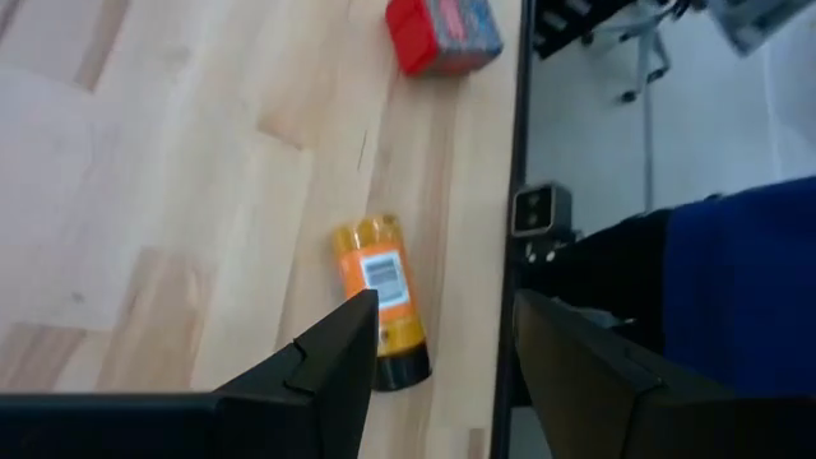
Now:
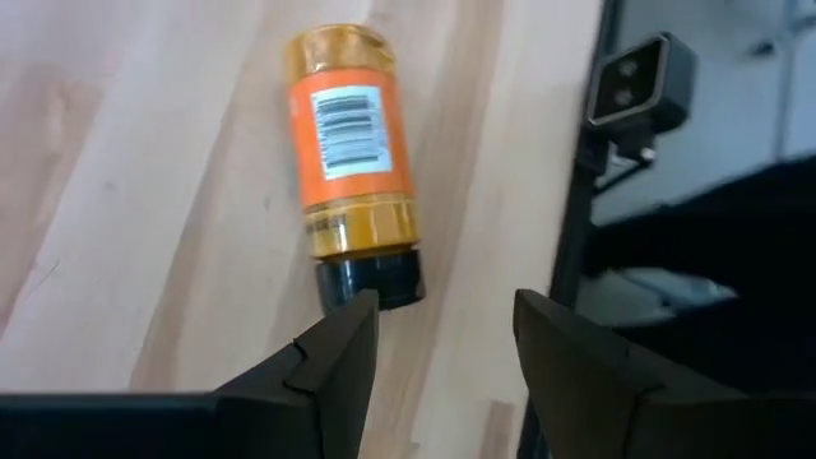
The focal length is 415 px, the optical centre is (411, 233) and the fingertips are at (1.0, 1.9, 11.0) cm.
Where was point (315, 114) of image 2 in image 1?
[363, 272]
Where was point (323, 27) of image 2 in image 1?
[361, 221]
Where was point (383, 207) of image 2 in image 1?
[405, 324]
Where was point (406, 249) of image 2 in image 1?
[420, 346]
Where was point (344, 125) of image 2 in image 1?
[380, 277]
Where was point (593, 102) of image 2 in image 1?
[514, 219]
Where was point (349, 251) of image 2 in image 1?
[389, 354]
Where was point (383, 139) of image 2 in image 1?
[403, 283]
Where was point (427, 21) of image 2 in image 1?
[406, 181]
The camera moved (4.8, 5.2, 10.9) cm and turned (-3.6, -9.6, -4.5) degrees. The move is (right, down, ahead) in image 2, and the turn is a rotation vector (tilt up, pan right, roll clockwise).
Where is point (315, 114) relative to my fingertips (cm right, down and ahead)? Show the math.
In image 1: (363, 272)
Lens distortion: small
With the camera's turn undone = (363, 272) rotated by (3.6, 9.6, 4.5) degrees = (431, 245)
Disparity in y = 245 - 114 = 131 px
Pixels from centre = 245 - 233 = 12 px
Depth = (focal length · move down - pixels from centre · move ahead) / disparity = (415 · 5.2 - 12 · 10.9) / 131 = (2158 - 130.8) / 131 = 2027.2 / 131 = 15.5 cm
Right of the camera = (x - centre x) · depth / focal length = (315 - 411) · 15.5 / 415 = -3.6 cm
Down from the camera = (y - centre y) · depth / focal length = (114 - 233) · 15.5 / 415 = -4.4 cm
Offset = (right, down, depth) - fingertips = (-3.6, -4.4, 15.5) - (1.0, 1.9, 11.0) = (-4.6, -6.3, 4.5) cm
Between the fingers? no
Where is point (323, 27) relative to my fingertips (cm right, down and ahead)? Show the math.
In image 1: (361, 221)
Lens distortion: small
With the camera's turn undone = (361, 221) rotated by (3.6, 9.6, 4.5) degrees = (433, 194)
Disparity in y = 194 - 27 = 167 px
Pixels from centre = 194 - 233 = -39 px
Depth = (focal length · move down - pixels from centre · move ahead) / disparity = (415 · 5.2 - (-39) · 10.9) / 167 = (2158 - (-425.1)) / 167 = 2583.1 / 167 = 15.5 cm
Right of the camera = (x - centre x) · depth / focal length = (323 - 411) · 15.5 / 415 = -3.3 cm
Down from the camera = (y - centre y) · depth / focal length = (27 - 233) · 15.5 / 415 = -7.7 cm
Offset = (right, down, depth) - fingertips = (-3.3, -7.7, 15.5) - (1.0, 1.9, 11.0) = (-4.3, -9.6, 4.5) cm
Between the fingers? no
